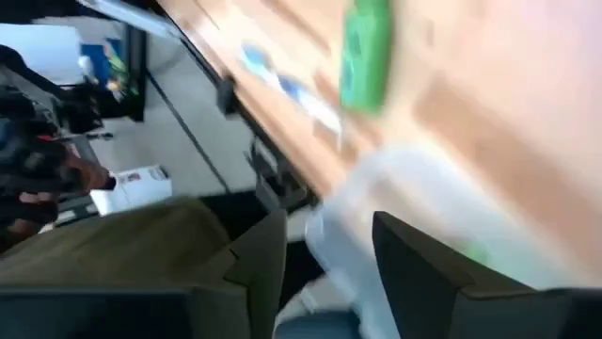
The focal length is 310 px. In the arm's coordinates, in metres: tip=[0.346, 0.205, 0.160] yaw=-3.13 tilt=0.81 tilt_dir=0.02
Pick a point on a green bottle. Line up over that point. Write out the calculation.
Green bottle: pixel (367, 46)
Going straight down, the gripper lands at: (486, 139)
Offset right in the image ~ -0.089 m
Offset up in the image ~ 0.062 m
Image right, in the arm's axes = (cos(yaw), sin(yaw)) = (cos(-3.13), sin(-3.13)) = (-1.000, -0.012)
Image up, in the arm's axes = (-sin(yaw), cos(yaw)) = (0.012, -1.000)
Move = offset right * image right + offset up * image up = -0.089 * (-1.000, -0.012) + 0.062 * (0.012, -1.000) = (0.090, -0.061) m
Target = tip + move = (0.346, 0.205) + (0.090, -0.061) = (0.436, 0.144) m
Length of the move = sqrt(0.090**2 + (-0.061)**2) = 0.109 m
Already lined up (within 0.02 m)? 0.109 >= 0.02, so no
